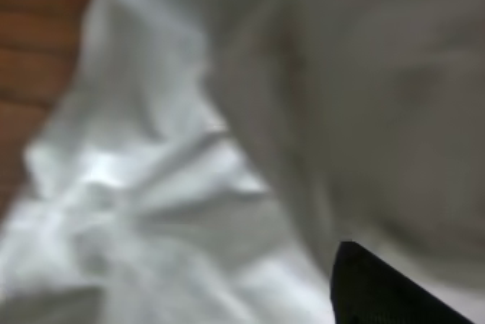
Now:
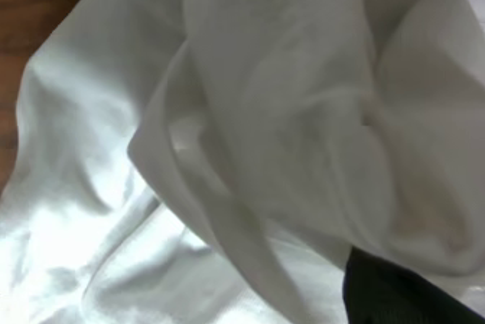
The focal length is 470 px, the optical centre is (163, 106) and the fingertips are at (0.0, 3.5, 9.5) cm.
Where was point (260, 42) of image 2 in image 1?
out of view
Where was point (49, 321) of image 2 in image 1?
[81, 235]
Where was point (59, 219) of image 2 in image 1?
[110, 139]
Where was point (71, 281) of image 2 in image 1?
[109, 201]
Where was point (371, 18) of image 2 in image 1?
out of view
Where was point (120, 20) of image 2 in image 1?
out of view
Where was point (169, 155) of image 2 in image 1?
[247, 93]
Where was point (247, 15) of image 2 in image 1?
out of view
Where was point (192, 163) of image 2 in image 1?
[263, 106]
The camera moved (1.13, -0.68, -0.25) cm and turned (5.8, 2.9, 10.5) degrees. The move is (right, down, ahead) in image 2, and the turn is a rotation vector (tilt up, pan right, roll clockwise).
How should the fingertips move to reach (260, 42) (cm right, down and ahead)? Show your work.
Match in image 1: out of view, so can't triangulate
Estimated depth ≈ 9.8 cm
Right of the camera = (x - centre x) × depth / focal length = (260 - 163) × 9.8 / 470 = 2.0 cm
Down from the camera = (y - centre y) × depth / focal length = (42 - 106) × 9.8 / 470 = -1.3 cm
Offset = (right, down, depth) - fingertips = (2.0, -1.3, 9.8) - (0.0, 3.5, 9.5) = (2.0, -4.8, 0.3) cm
If I closed now, would that point be between the fingertips? no
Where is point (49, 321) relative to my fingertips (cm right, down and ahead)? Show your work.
Match in image 1: (81, 235)
Lens distortion: small
Without the rotation = (81, 235) rotated by (-5.8, -2.9, -10.5) degrees = (84, 305)
Parallax in x = 84 - 49 = 35 px
Pixels from centre = 84 - 163 = -79 px
Depth = (focal length × move right - pixels from centre × move ahead) / parallax = (470 × 1.13 - (-79) × (-0.25)) / 35 = (531.1 - 19.75) / 35 = 511.35 / 35 = 14.6 cm
Right of the camera = (x - centre x) × depth / focal length = (49 - 163) × 14.6 / 470 = -3.5 cm
Down from the camera = (y - centre y) × depth / focal length = (321 - 106) × 14.6 / 470 = 6.7 cm
Offset = (right, down, depth) - fingertips = (-3.5, 6.7, 14.6) - (0.0, 3.5, 9.5) = (-3.5, 3.2, 5.1) cm
If I closed now, would that point be between the fingertips? no
